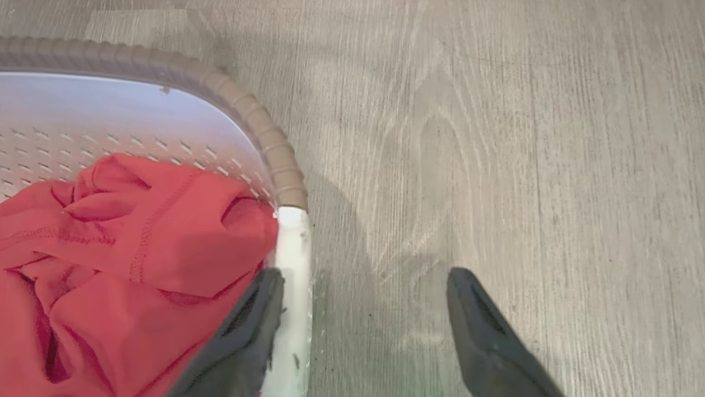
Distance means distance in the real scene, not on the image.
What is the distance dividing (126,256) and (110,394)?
7.4 cm

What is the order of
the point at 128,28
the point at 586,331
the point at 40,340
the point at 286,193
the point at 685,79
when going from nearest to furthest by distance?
the point at 286,193
the point at 40,340
the point at 586,331
the point at 685,79
the point at 128,28

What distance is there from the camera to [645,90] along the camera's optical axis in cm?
29.9

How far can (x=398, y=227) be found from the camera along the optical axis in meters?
0.283

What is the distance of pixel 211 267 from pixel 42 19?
13.12 inches

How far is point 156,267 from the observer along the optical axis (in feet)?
0.608

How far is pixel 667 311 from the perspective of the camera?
251 mm

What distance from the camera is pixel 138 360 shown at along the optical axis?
19.8cm

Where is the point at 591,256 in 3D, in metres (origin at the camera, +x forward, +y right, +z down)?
(0.266, 0.160, 0.039)

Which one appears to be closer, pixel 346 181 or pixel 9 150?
pixel 9 150

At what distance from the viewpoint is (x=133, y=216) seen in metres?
0.193

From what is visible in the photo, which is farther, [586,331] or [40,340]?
[586,331]

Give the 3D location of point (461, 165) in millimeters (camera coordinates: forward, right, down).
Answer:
(292, 78, -24)

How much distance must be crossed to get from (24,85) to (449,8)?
29.0cm

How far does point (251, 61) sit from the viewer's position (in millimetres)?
330

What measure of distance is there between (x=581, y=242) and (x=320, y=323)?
0.184 m

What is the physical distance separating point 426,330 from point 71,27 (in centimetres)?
38.8

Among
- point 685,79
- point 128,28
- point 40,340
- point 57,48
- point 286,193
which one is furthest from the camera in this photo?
point 128,28

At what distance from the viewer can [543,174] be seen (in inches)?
11.26

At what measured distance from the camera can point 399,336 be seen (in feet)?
0.859

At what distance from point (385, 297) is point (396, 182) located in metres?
0.082

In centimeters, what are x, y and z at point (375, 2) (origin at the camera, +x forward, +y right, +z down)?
(33.7, 1.8, -16.1)

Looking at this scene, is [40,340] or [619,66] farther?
[619,66]
